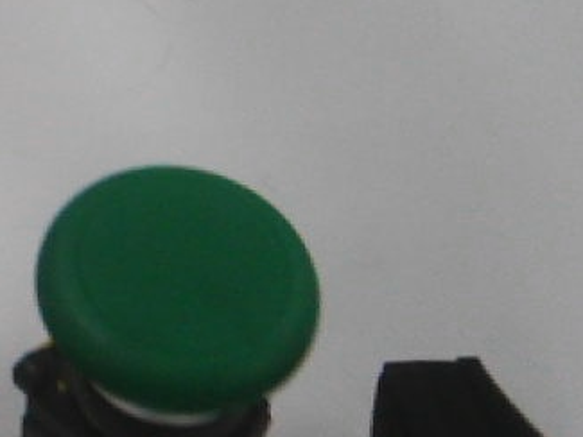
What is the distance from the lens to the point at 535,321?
0.221 meters

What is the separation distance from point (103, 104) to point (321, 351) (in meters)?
0.093

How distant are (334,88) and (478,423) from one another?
0.585 ft

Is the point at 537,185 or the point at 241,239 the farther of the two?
the point at 537,185

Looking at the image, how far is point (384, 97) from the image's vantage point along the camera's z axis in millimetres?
268

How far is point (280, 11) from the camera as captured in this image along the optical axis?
0.289 meters

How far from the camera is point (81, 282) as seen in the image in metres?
0.093

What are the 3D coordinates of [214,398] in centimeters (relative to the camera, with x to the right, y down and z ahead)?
(-0.8, 1.8, 9.0)

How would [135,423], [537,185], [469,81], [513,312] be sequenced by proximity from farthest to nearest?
[469,81], [537,185], [513,312], [135,423]

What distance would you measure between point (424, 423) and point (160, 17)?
202 mm

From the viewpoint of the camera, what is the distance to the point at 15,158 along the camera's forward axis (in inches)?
8.59

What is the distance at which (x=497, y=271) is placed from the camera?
0.753 feet

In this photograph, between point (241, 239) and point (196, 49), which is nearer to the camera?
point (241, 239)

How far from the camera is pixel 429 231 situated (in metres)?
0.233

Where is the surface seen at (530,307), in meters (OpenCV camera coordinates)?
(0.056, 0.021, 0.224)

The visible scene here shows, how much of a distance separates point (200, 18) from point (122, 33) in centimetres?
2.7

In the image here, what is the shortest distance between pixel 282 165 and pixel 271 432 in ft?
0.259

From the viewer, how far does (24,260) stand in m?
0.199

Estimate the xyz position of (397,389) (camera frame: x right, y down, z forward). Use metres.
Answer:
(0.012, 0.019, 0.104)

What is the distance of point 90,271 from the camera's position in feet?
0.309

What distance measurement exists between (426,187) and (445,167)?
0.038 feet

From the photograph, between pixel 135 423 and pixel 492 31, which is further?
pixel 492 31

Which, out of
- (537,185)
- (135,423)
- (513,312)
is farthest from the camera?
(537,185)
